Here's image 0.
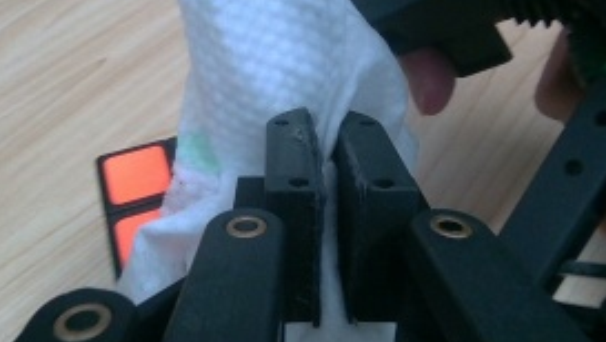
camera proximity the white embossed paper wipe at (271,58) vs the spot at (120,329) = the spot at (120,329)
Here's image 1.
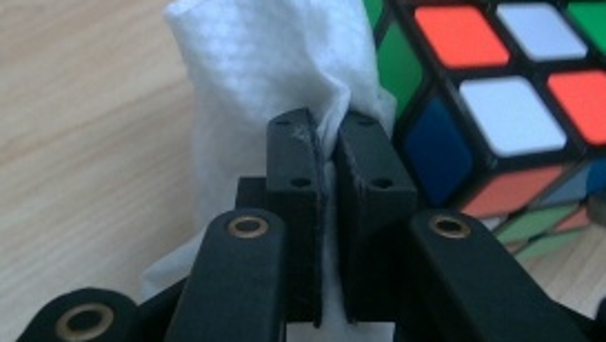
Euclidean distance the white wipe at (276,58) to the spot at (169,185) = 7.9 cm
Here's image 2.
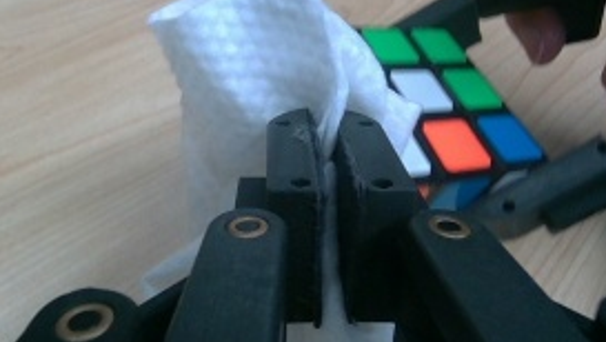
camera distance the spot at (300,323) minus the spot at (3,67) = -12.0 cm
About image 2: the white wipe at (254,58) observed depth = 9.5 cm
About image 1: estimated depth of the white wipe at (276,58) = 9.0 cm
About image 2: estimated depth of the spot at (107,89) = 20.4 cm
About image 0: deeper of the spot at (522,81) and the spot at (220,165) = the spot at (522,81)
